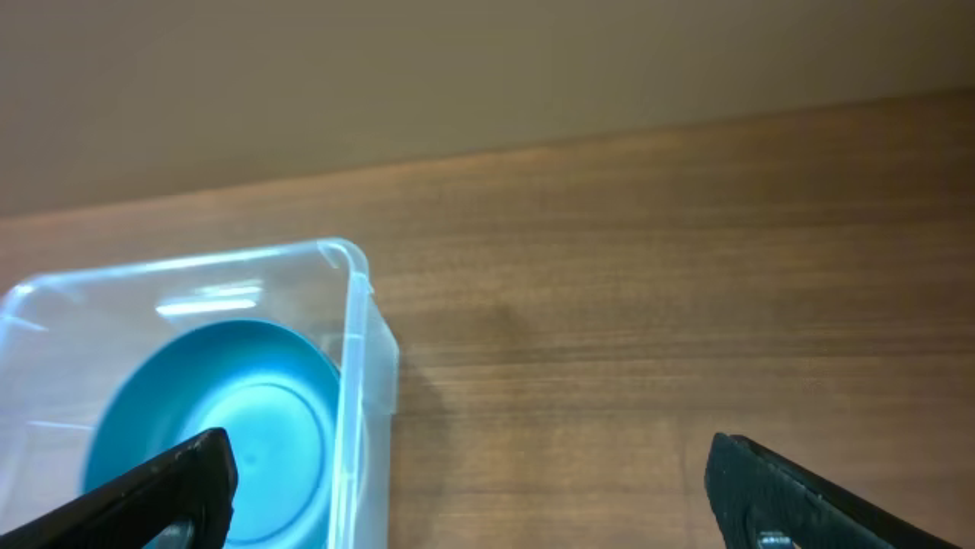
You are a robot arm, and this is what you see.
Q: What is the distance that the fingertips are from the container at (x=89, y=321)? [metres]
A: 0.425
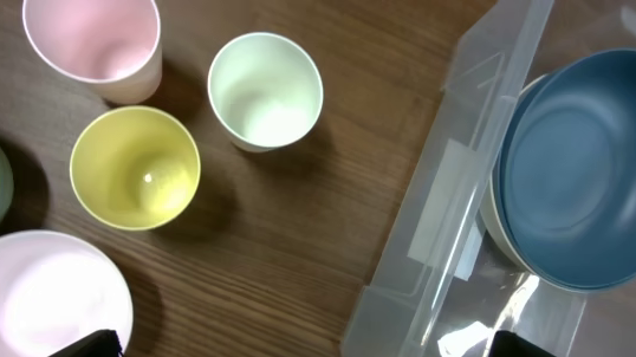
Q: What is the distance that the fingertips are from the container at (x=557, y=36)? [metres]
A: 0.411
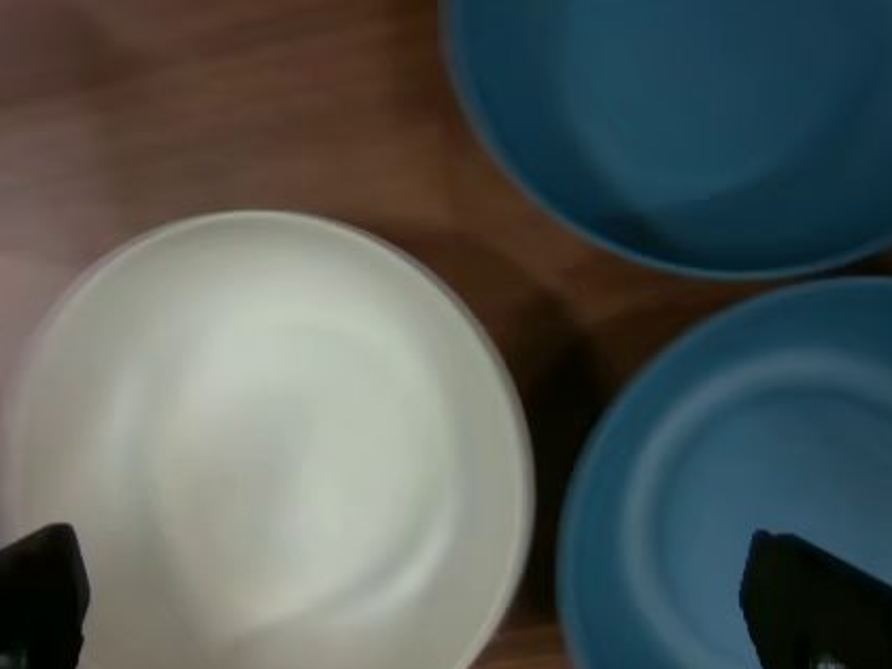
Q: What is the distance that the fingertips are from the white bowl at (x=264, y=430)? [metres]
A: 0.228
